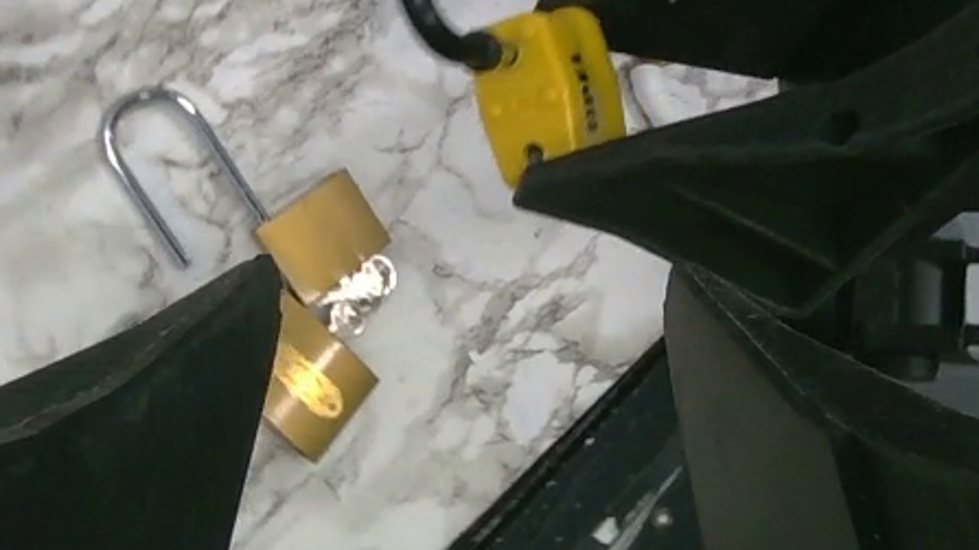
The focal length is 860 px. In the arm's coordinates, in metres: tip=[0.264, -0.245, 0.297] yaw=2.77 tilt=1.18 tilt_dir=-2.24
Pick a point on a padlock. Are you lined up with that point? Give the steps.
Padlock: pixel (548, 90)
Where the gripper would land if lowered straight down: (127, 330)
Gap right in the image ≈ 0.045 m
Gap up in the image ≈ 0.052 m
Image right, in the arm's axes = (cos(yaw), sin(yaw)) = (cos(2.77), sin(2.77)) = (-0.932, 0.363)
Image up, in the arm's axes = (-sin(yaw), cos(yaw)) = (-0.363, -0.932)
Move = gap right · image right + gap up · image up = 0.045 · (-0.932, 0.363) + 0.052 · (-0.363, -0.932) = (-0.061, -0.032) m
New position = tip + move = (0.264, -0.245) + (-0.061, -0.032) = (0.203, -0.277) m
Length of the move = √((-0.061)² + (-0.032)²) = 0.069 m
Lined up (within 0.02 m)? 0.069 ≥ 0.02, so no
